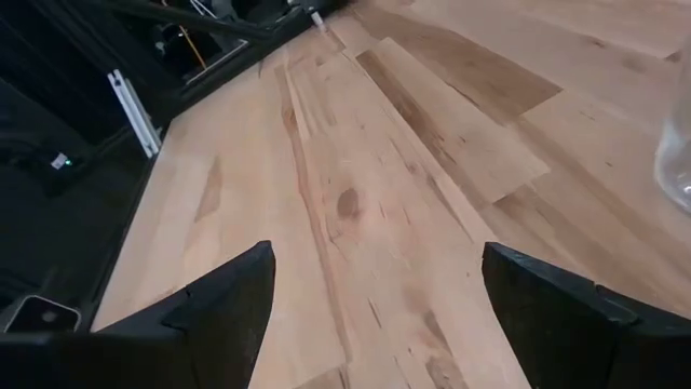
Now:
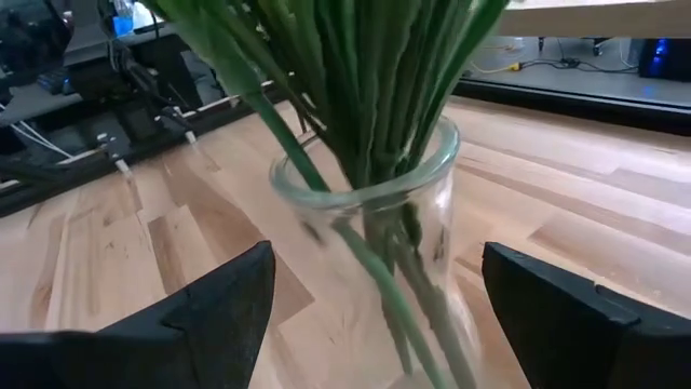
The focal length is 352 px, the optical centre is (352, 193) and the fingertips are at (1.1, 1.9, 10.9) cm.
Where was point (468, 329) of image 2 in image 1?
out of view
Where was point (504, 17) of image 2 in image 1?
out of view
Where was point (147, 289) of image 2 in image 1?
[374, 104]
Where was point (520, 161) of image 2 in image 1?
out of view
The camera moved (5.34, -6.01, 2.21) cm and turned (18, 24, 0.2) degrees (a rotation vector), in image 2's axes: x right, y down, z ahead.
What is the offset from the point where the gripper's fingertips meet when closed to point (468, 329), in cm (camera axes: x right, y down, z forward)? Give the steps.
In image 1: out of view, so can't triangulate
Depth ≈ 19.4 cm
Right of the camera = (x − centre x) × depth ÷ focal length = (468 − 352) × 19.4 ÷ 352 = 6.4 cm
Down from the camera = (y − centre y) × depth ÷ focal length = (329 − 193) × 19.4 ÷ 352 = 7.5 cm
From the fingertips = (right, down, depth) − fingertips = (6.4, 7.5, 19.4) − (1.1, 1.9, 10.9) = (5.3, 5.6, 8.5) cm
Would the fingertips close on that exact spot? no
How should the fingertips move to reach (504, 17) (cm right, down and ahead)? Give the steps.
In image 1: out of view, so can't triangulate
Depth ≈ 16.0 cm
Right of the camera = (x − centre x) × depth ÷ focal length = (504 − 352) × 16.0 ÷ 352 = 6.9 cm
Down from the camera = (y − centre y) × depth ÷ focal length = (17 − 193) × 16.0 ÷ 352 = -8.0 cm
From the fingertips = (right, down, depth) − fingertips = (6.9, -8.0, 16.0) − (1.1, 1.9, 10.9) = (5.8, -9.9, 5.1) cm
Would the fingertips close on that exact spot? no
